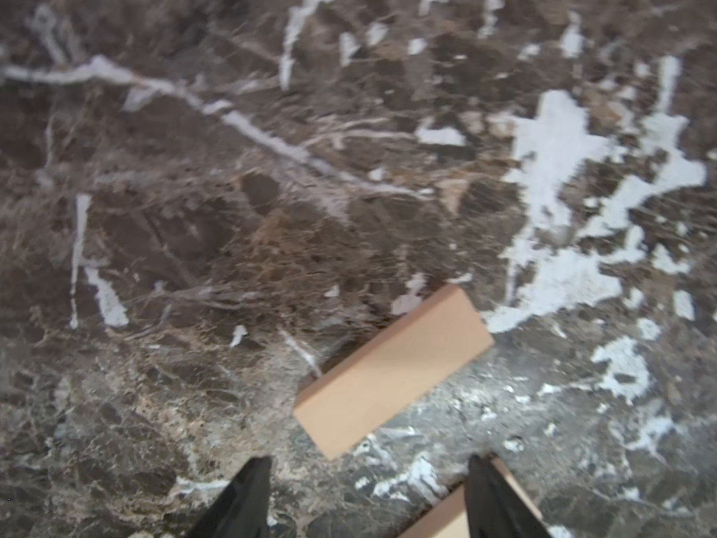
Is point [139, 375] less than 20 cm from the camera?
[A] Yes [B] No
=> A
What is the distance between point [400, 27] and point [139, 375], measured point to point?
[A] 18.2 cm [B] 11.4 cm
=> A
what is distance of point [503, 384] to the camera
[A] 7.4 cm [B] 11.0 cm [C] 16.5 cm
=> C
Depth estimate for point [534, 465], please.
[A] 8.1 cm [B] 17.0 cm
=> B
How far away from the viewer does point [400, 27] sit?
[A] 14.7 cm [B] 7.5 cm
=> A
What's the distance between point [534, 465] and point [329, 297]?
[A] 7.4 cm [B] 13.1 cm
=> B
